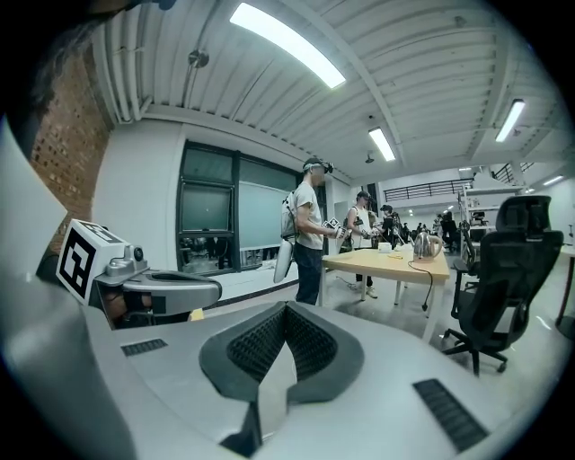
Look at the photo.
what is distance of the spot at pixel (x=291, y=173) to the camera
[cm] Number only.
320.3
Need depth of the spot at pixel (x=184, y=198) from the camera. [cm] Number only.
176.1
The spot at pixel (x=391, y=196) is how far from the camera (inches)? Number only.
165.6
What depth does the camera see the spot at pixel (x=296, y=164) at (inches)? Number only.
116.9
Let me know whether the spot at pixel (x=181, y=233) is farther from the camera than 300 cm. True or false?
false
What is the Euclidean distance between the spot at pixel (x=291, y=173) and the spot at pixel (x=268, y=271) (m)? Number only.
2.375
